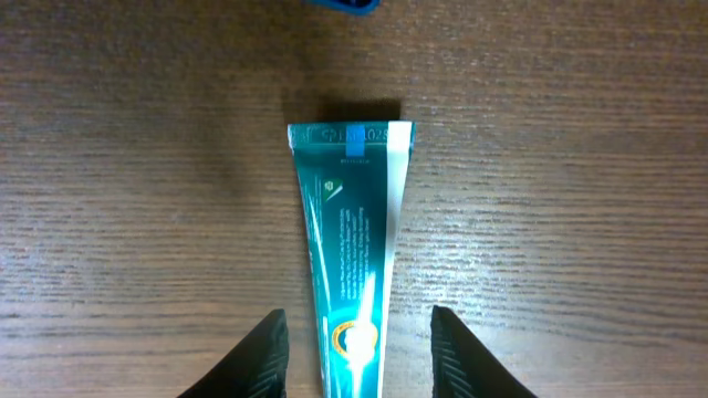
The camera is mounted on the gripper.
If I'm looking through this camera, how far away is the point at <142, 354>? [millimetres] Roughly is fine.
Answer: 138 mm
What's the distance from my viewpoint to the point at <548, 176>? [millimetres] Roughly is fine.
Answer: 116 mm
How far off is the point at <564, 375> from whoever took this picture? [millimetres] Roughly is fine.
Answer: 156 mm
Give me the range from the camera to the point at <375, 125>. [millimetres] Roughly is fine.
Answer: 96 mm
